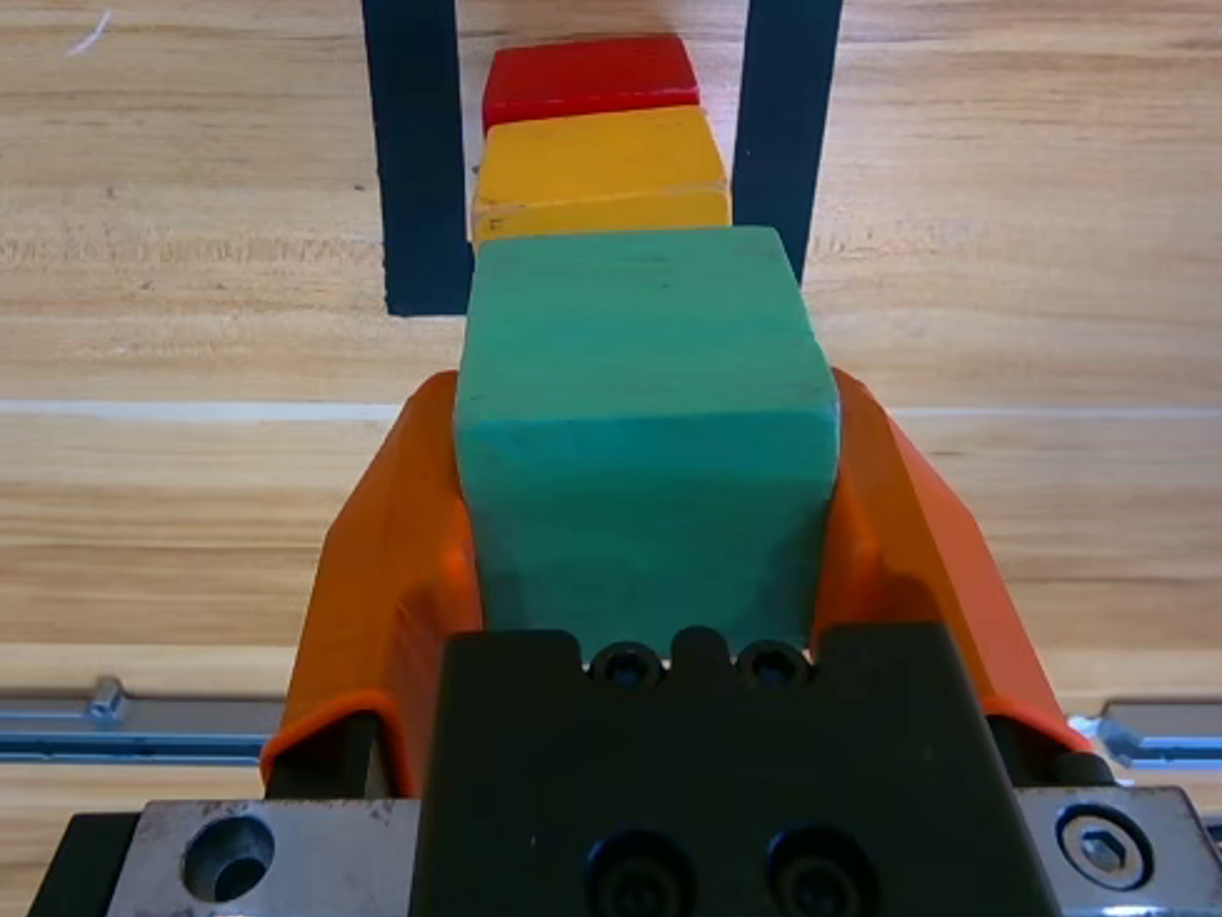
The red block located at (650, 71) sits 19 centimetres from the camera.
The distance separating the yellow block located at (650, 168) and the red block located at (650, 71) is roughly 4 centimetres.
